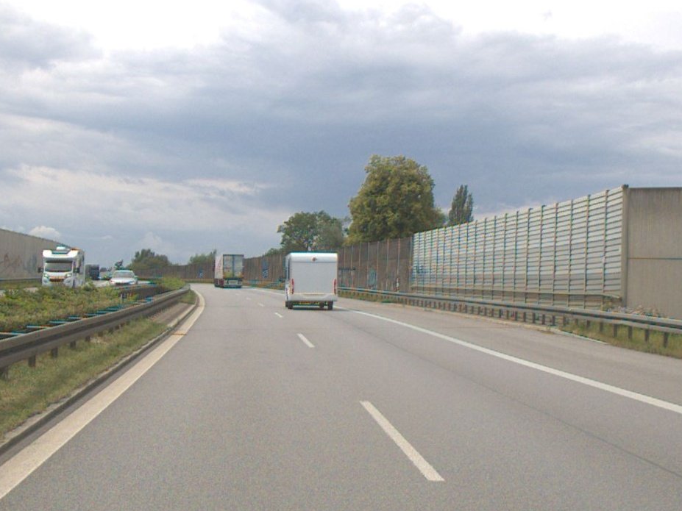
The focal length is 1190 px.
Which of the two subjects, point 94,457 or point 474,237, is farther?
point 474,237

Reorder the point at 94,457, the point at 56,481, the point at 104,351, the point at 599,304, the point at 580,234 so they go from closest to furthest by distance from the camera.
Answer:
the point at 56,481 → the point at 94,457 → the point at 104,351 → the point at 599,304 → the point at 580,234

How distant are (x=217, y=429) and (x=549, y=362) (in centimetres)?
1275

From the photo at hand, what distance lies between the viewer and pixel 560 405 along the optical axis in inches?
606

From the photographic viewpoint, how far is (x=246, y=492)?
341 inches

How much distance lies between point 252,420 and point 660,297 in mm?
24414

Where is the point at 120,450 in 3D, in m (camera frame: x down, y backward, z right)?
(1.68, -10.64, -1.99)

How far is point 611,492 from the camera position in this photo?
8890 mm

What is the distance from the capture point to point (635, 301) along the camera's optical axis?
35.6 meters

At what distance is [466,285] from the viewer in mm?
59623

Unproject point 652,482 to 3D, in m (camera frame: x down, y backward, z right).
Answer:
(1.70, -9.42, 2.45)

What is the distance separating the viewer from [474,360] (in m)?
23.9

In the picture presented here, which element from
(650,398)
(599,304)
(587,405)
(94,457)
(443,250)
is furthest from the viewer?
(443,250)

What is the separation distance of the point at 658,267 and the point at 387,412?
75.3 ft

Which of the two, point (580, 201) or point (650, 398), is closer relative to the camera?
point (650, 398)

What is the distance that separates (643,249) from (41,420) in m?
26.4

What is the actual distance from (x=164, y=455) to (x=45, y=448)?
1108 millimetres

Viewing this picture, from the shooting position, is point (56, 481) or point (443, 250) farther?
point (443, 250)

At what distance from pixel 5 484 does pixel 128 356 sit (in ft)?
42.8

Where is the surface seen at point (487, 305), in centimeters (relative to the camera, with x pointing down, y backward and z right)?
(193, -4855, 594)

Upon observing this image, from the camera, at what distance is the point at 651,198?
35.5 metres

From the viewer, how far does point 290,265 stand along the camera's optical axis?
196 feet

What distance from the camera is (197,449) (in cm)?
1073
